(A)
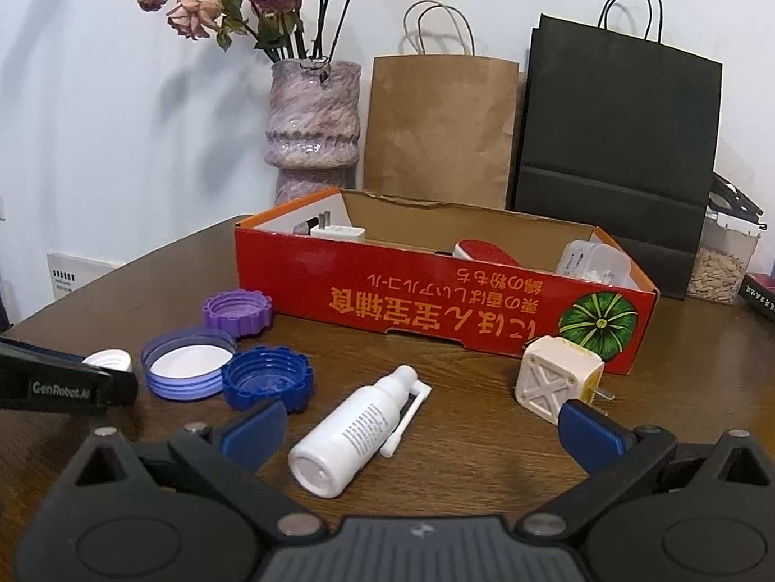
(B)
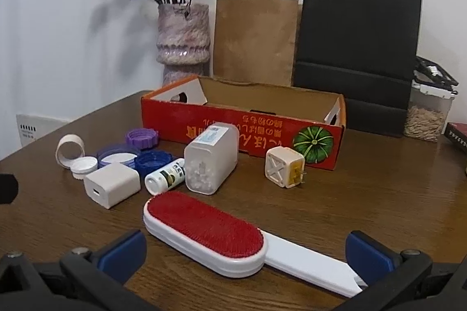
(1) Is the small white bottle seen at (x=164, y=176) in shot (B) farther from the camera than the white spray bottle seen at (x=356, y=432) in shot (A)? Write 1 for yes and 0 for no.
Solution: 1
